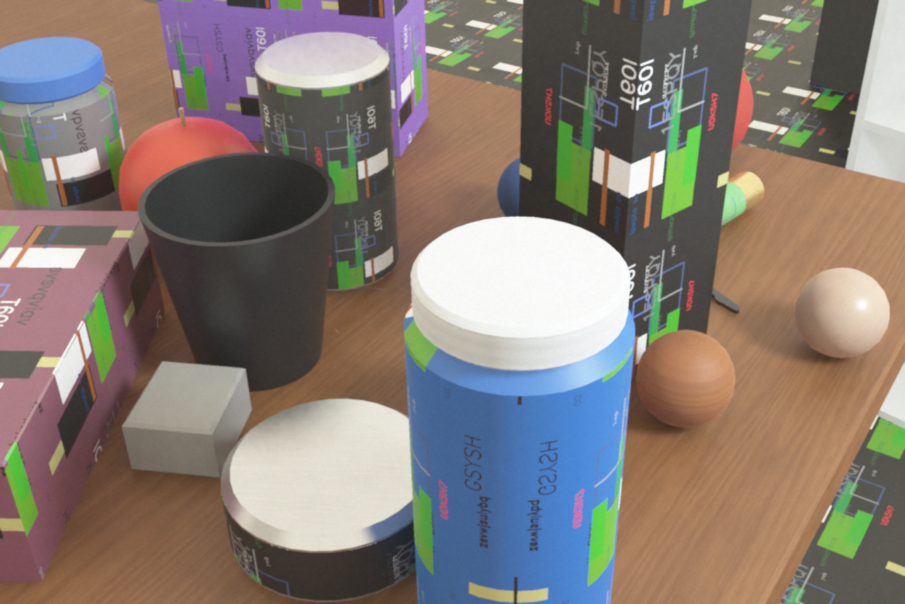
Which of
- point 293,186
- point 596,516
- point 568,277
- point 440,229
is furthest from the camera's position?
point 440,229

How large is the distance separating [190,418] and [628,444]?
18.9 centimetres

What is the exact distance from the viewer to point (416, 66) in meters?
0.731

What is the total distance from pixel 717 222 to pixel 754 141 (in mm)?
2294

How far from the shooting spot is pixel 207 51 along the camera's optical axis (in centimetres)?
71.6

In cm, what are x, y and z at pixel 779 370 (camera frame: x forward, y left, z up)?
(53.0, -15.5, -3.3)

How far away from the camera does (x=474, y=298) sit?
315mm

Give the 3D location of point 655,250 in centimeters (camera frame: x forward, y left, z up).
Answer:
(49.3, -8.9, 2.3)

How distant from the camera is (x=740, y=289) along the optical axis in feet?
1.931

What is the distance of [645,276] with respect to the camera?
49.7cm

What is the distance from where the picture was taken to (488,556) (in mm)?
348

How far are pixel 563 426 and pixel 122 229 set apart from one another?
0.957ft

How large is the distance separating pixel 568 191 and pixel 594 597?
0.625ft

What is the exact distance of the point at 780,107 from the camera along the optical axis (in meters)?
2.858

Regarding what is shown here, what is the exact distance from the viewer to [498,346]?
1.002 ft

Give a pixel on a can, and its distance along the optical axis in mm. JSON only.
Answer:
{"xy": [323, 501], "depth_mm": 413}

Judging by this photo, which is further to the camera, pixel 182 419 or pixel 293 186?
pixel 293 186

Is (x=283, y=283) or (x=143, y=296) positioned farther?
(x=143, y=296)

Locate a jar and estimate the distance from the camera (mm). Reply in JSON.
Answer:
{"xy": [59, 126], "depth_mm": 600}
